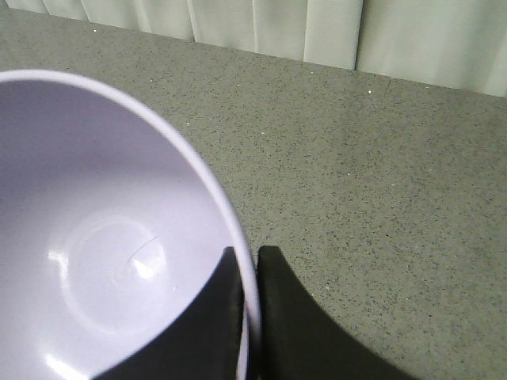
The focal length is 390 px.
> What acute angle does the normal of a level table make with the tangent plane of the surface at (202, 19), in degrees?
approximately 0 deg
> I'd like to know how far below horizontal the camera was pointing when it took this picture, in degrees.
approximately 51 deg
